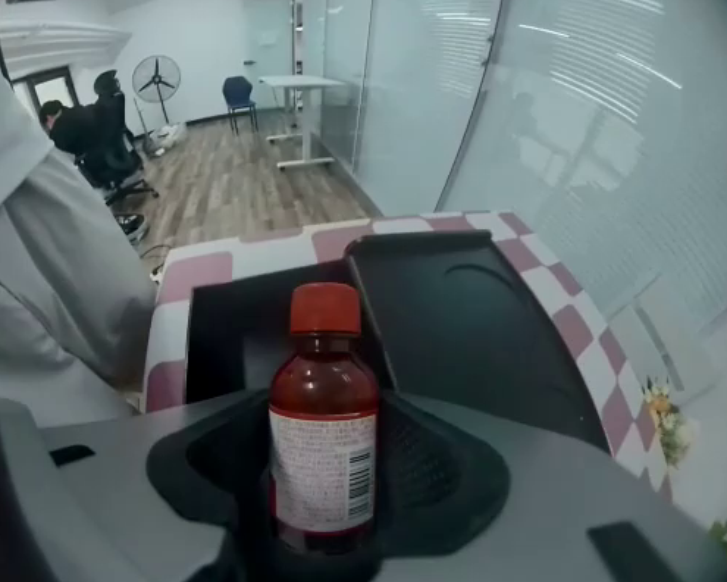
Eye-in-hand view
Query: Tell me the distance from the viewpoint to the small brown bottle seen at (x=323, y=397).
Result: 7.6 centimetres
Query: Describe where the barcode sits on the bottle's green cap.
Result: The cap is red, and the barcode is on the label.
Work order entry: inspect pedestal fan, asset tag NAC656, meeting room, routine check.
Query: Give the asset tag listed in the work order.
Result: NAC656
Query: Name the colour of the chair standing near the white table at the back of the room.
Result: The chair is blue.
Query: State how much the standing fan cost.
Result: I can't tell what the fan cost from a photo.
